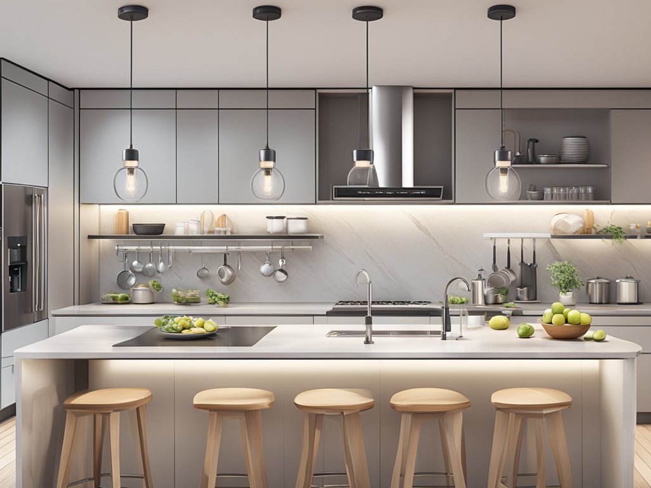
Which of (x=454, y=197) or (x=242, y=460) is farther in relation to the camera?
(x=454, y=197)

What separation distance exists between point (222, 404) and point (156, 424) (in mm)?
682

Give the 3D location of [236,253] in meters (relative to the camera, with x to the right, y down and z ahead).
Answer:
(-0.80, 0.09, 5.96)

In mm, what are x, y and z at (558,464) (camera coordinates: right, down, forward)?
(1104, 1044, 3068)

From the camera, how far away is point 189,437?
352 centimetres

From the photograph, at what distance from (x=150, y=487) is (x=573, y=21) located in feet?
11.4

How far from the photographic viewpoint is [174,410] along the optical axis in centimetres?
353

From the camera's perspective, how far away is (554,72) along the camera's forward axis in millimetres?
4933

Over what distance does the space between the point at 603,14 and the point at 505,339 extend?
1.92 meters

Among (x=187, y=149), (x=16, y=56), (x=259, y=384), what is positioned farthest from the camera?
(x=187, y=149)

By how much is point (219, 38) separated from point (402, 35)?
1155mm

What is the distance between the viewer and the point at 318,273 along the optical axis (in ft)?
19.4

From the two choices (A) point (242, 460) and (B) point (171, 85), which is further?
(B) point (171, 85)

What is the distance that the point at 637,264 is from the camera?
5696mm

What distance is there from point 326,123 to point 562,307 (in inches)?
120

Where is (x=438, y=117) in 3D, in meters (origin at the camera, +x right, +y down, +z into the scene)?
(1.00, -1.12, 5.76)

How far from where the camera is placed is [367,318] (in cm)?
341

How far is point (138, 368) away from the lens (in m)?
3.57

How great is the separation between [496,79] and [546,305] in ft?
6.31

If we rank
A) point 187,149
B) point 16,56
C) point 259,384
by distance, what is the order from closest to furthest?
point 259,384 < point 16,56 < point 187,149

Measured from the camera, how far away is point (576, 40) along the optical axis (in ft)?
13.6

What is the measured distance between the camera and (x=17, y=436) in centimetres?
323

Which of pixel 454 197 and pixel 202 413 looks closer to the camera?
pixel 202 413
